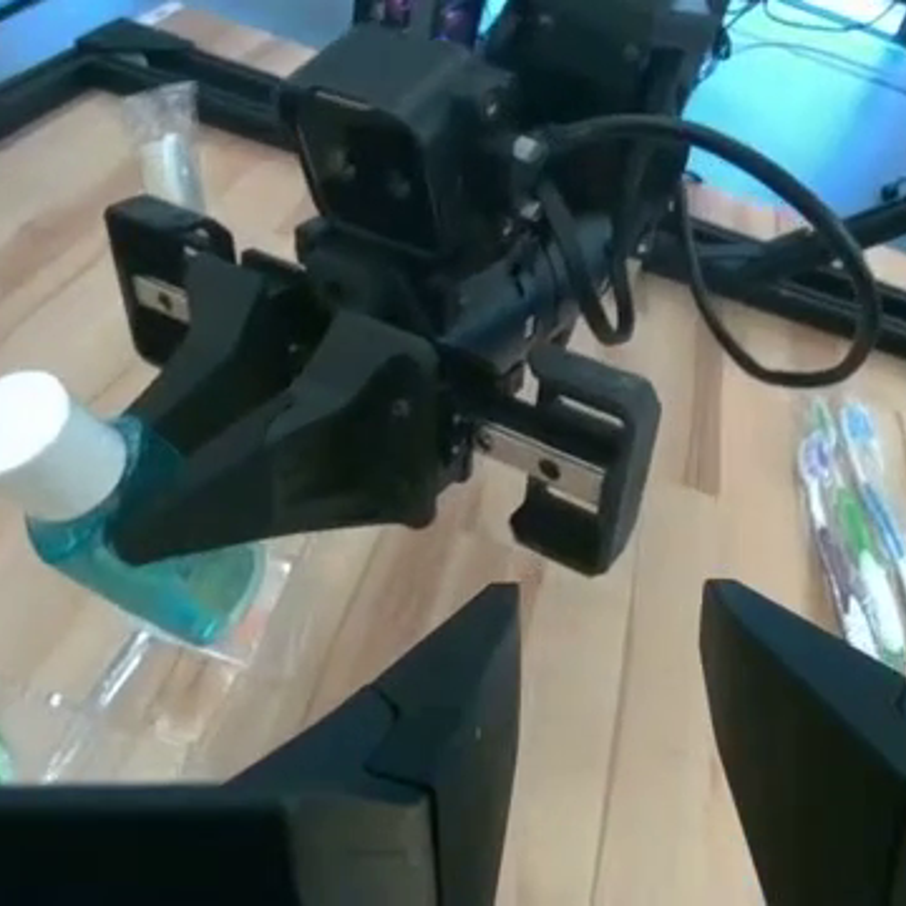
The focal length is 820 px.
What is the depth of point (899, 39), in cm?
406.1
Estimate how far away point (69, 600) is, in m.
0.32
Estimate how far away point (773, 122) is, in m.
3.00
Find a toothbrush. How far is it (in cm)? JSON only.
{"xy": [856, 416], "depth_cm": 53.8}
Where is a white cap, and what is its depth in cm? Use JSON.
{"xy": [28, 441], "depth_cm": 14.7}
